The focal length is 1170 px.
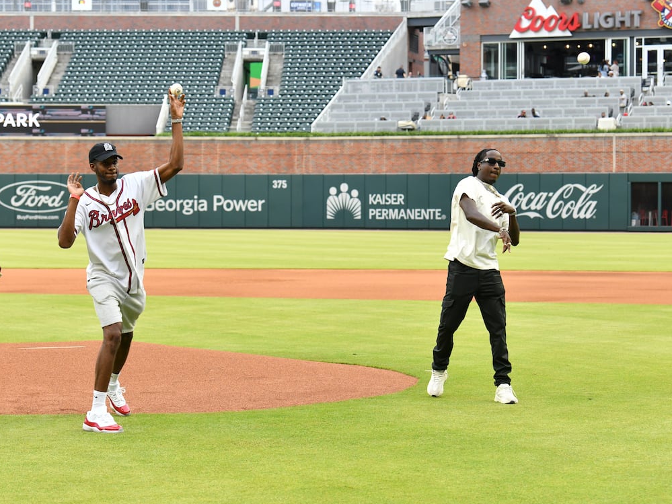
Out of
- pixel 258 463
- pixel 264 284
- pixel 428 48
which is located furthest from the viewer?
pixel 428 48

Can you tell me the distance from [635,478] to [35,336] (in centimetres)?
1059

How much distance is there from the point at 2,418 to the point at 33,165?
47.3m

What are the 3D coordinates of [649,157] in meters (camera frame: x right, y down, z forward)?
(13.05, -3.92, 48.58)

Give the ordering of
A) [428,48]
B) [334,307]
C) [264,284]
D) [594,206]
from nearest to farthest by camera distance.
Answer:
[334,307], [264,284], [594,206], [428,48]

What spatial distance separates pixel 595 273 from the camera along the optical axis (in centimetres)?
2746

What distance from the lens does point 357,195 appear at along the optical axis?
171 ft

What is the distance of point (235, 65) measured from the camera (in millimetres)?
62319

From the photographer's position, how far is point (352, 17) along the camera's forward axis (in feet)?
217

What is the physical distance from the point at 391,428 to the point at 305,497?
236 centimetres

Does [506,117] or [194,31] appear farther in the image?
[194,31]

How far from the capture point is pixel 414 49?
69.6m

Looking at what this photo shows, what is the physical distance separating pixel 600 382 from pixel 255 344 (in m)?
5.06

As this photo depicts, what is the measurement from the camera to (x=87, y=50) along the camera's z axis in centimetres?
6435

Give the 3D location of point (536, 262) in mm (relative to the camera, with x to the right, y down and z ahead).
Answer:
(5330, 285, 31104)

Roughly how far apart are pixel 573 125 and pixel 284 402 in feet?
140

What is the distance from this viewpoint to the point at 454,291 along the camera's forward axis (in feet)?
34.8

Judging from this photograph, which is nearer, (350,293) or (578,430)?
(578,430)

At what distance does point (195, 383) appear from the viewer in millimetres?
11765

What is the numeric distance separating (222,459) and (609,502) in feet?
8.81

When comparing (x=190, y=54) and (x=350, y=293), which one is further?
(x=190, y=54)

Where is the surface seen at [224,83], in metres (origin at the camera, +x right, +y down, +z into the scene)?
(-5.95, -8.99, 62.25)

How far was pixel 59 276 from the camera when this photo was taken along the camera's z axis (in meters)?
26.7
